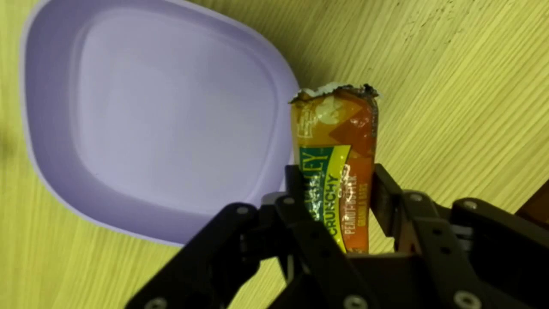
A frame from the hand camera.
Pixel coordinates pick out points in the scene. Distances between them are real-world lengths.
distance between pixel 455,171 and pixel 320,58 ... 14.0 centimeters.
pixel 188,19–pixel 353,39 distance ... 11.3 centimeters.
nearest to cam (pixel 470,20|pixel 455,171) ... Pixel 470,20.
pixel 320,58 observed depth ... 22.1 centimeters.
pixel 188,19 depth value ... 21.3 centimeters.
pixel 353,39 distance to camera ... 21.3 centimeters.
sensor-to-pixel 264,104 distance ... 23.5 centimeters.
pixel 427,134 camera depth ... 23.9 centimeters.
